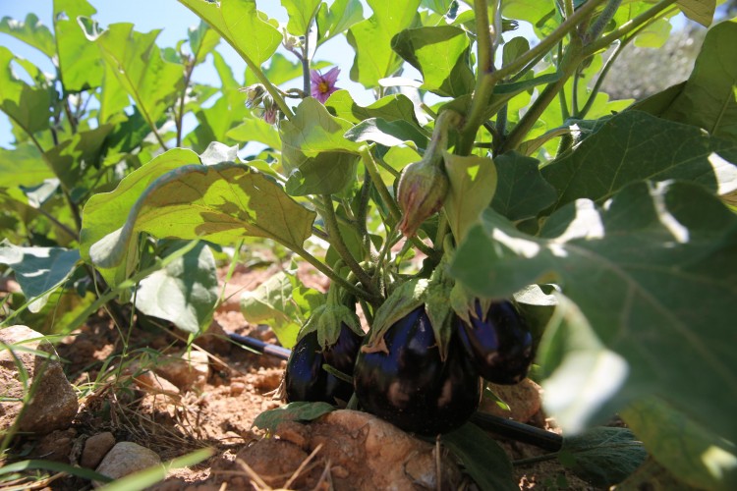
**Question:** From this vantage point, how far off is the flower bud at column 421, row 193?
**Answer:** Close to 519 mm.

**Question:** Is it the case that the green leaf at column 209, row 211 lies farther from the camera than the ripe eggplant at column 418, row 379?
**Answer:** Yes

**Question:** i need the depth for the plant stem at column 342, row 245
**Answer:** Maybe 681 mm.

**Question:** Give the depth of the spot at column 467, row 263 relative to the camera.
**Answer:** The depth is 418 mm.

**Question:** Quick one: depth of the rock at column 126, row 461?
**Answer:** About 603 mm.

